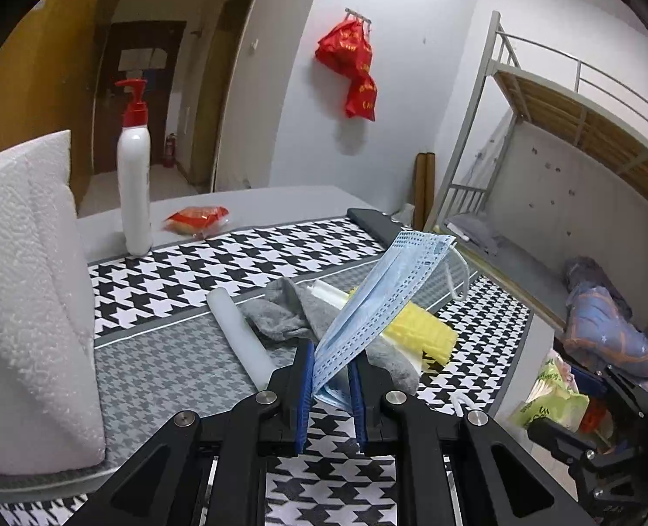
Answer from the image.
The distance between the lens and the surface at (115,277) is 0.22 metres.
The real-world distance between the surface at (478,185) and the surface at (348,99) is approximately 1.37 metres.
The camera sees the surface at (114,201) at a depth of 1.91 metres.
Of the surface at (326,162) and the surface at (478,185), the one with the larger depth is the surface at (478,185).
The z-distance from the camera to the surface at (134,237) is 0.25 metres.
